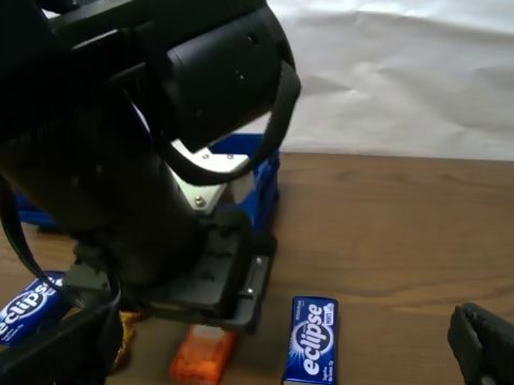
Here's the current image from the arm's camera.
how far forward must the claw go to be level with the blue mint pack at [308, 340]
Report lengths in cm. That'd be 10.6 cm.
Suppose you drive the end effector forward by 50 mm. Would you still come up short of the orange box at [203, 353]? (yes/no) yes
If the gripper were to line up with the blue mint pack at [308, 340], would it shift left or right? Looks like right.
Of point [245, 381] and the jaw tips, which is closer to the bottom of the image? Point [245, 381] is closer to the bottom edge than the jaw tips.
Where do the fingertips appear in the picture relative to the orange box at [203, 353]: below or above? In the picture, the fingertips are above the orange box at [203, 353].
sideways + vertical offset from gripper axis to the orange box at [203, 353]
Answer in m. You'd move 0.067 m to the left and 0.155 m down.
